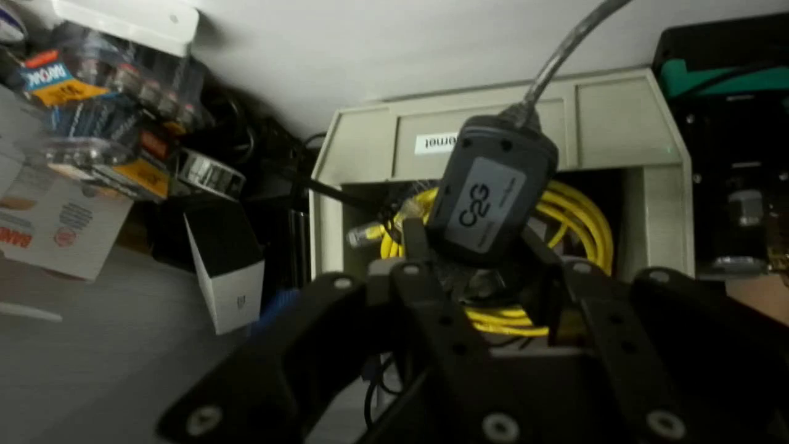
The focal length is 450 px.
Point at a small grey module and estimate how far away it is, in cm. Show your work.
Location: (494, 184)
Edge pixels: (460, 196), (507, 215)
Apparent span = √((507 - 460)² + (215 - 196)²) = 51 px
Actual span ≈ 1.8 cm
Depth = focal length · actual span / apparent span = 450 · 1.8 / 51 = 15.9 cm
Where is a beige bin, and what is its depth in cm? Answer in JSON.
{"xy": [606, 119], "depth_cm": 23.0}
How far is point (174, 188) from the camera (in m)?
0.332
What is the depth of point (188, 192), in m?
0.360
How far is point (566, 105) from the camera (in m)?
0.237
